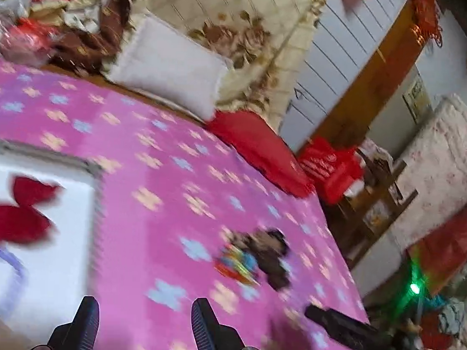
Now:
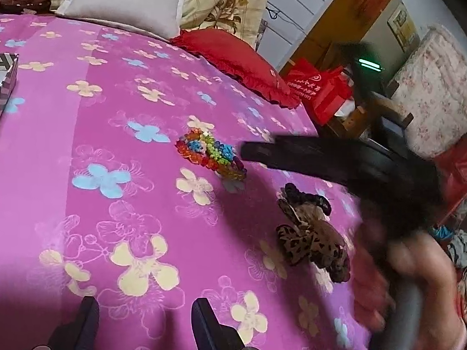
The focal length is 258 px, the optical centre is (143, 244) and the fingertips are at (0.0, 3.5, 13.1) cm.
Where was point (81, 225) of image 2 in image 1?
[154, 326]
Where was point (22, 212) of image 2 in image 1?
[118, 317]
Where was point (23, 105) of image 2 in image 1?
[107, 217]
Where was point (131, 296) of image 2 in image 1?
out of view
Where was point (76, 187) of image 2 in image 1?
[150, 299]
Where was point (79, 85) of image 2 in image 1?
[143, 194]
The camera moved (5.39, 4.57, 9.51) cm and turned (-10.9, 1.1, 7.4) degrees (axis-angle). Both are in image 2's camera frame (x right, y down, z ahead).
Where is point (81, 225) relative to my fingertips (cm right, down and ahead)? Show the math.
Same point in image 1: (154, 326)
Lens distortion: small
With the camera's turn undone = (154, 326) rotated by (10.9, -1.1, -7.4) degrees = (156, 273)
Parallax in x = 156 − 81 = 75 px
Pixels from centre = 156 − 143 = 13 px
Depth = (focal length × move right − pixels from centre × move ahead) / parallax = (258 × 5.39 − 13 × 9.51) / 75 = (1390.62 − 123.63) / 75 = 1266.99 / 75 = 16.9 cm
Right of the camera = (x − centre x) × depth / focal length = (81 − 143) × 16.9 / 258 = -4.1 cm
Down from the camera = (y − centre y) × depth / focal length = (225 − 244) × 16.9 / 258 = -1.2 cm
Offset = (right, down, depth) − fingertips = (-4.1, -1.2, 16.9) − (0.0, 3.5, 13.1) = (-4.1, -4.7, 3.8) cm
Between the fingers? no
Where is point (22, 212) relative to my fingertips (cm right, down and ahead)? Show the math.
Same point in image 1: (118, 317)
Lens distortion: too large to triangulate
Estimated depth ≈ 14.9 cm
Right of the camera ≈ -7.6 cm
Down from the camera ≈ -2.0 cm
Offset = (right, down, depth) − fingertips = (-7.6, -2.0, 14.9) − (0.0, 3.5, 13.1) = (-7.6, -5.5, 1.8) cm
Between the fingers? no
